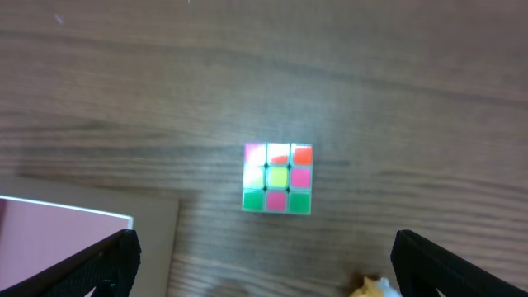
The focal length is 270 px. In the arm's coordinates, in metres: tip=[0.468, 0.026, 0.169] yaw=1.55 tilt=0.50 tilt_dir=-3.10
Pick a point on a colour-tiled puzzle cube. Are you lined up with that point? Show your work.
Colour-tiled puzzle cube: pixel (277, 162)
Going straight down, the gripper lands at: (267, 202)
Gap right in the image ≈ 0.007 m
Gap up in the image ≈ 0.032 m
Image right, in the arm's axes = (cos(yaw), sin(yaw)) = (cos(1.55), sin(1.55)) = (0.021, 1.000)
Image up, in the arm's axes = (-sin(yaw), cos(yaw)) = (-1.000, 0.021)
Move = gap right × image right + gap up × image up = 0.007 × (0.021, 1.000) + 0.032 × (-1.000, 0.021) = (-0.032, 0.008) m
New position = tip + move = (0.468, 0.026) + (-0.032, 0.008) = (0.436, 0.034) m
Length of the move = √((-0.032)² + 0.008²) = 0.033 m
Lined up (within 0.02 m)? 0.033 ≥ 0.02, so no
